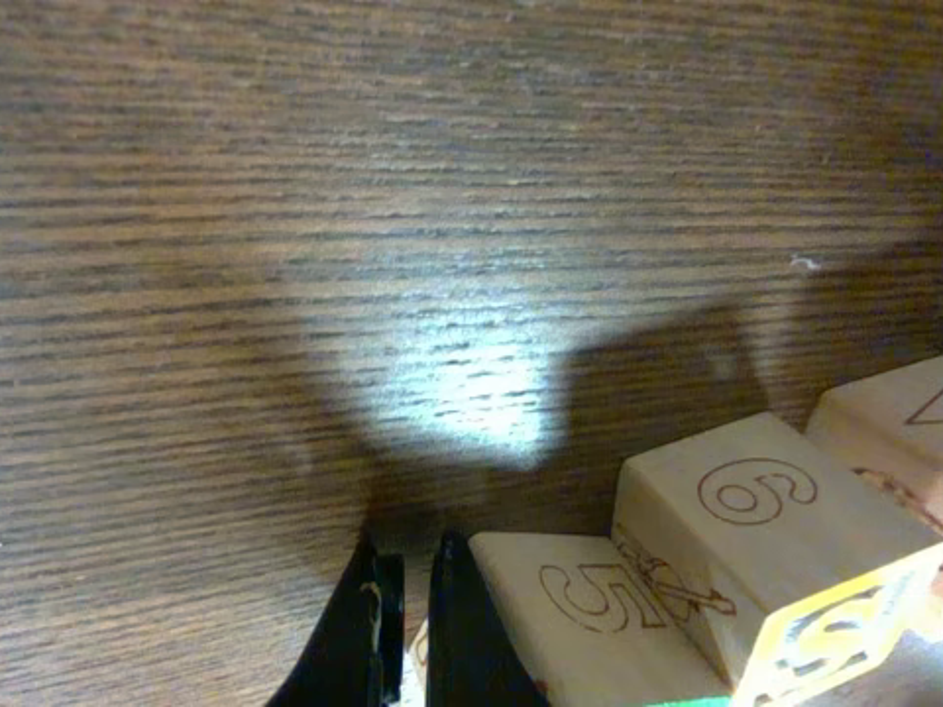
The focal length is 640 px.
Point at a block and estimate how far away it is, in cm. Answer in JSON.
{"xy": [786, 562], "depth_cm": 8.4}
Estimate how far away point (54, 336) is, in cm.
6.6
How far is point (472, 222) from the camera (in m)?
0.074
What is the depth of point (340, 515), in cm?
9.0
